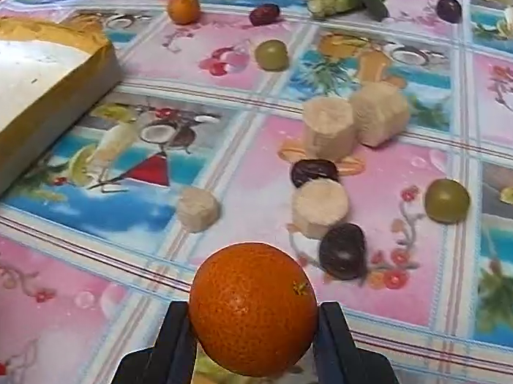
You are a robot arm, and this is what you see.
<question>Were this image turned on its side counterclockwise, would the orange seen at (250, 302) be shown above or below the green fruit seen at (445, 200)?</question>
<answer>Below.</answer>
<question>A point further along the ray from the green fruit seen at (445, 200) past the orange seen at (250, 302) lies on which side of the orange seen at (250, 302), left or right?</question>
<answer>Left.</answer>
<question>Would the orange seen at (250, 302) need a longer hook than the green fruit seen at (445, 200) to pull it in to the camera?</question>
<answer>No.</answer>
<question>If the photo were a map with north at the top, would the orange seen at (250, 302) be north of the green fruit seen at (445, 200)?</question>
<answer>No.</answer>
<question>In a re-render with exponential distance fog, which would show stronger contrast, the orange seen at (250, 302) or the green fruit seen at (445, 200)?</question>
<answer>The orange.</answer>
